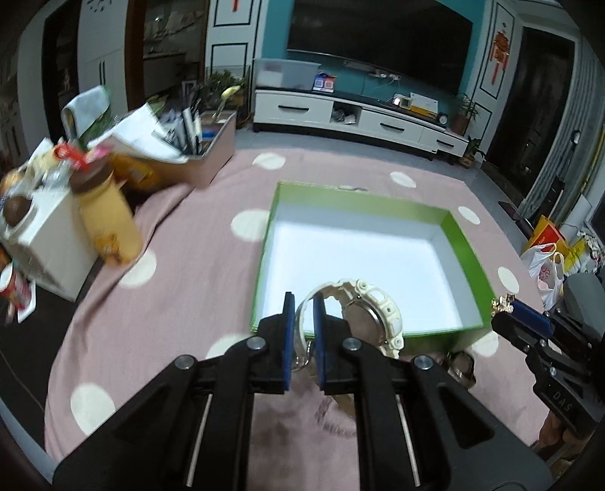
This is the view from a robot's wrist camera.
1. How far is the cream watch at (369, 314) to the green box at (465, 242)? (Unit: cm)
Approximately 25.2 centimeters
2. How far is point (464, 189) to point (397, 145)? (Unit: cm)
Approximately 149.2 centimeters
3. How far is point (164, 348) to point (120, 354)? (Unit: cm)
Approximately 5.8 centimeters
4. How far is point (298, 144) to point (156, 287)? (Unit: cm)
Approximately 159.6 centimeters
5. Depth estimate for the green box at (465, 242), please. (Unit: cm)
Approximately 27.4 centimeters
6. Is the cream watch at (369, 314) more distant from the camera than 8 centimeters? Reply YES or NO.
YES
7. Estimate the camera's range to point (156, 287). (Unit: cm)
Approximately 24.1 centimeters
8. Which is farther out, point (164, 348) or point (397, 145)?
Point (397, 145)
